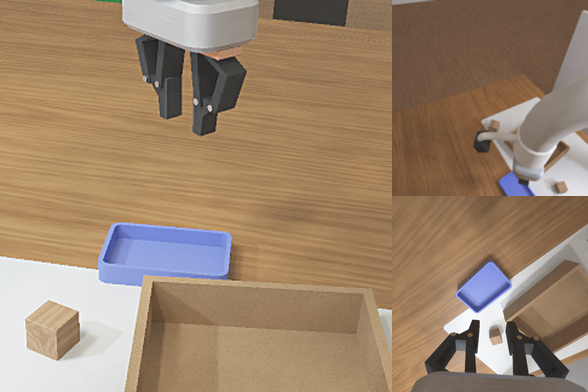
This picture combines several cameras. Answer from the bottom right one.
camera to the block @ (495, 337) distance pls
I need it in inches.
10.9
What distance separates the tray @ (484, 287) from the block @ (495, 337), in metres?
0.120
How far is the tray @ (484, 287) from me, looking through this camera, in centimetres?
24.8
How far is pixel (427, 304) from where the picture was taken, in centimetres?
26.2
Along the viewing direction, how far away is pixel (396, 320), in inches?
10.9
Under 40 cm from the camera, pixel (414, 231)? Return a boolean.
true
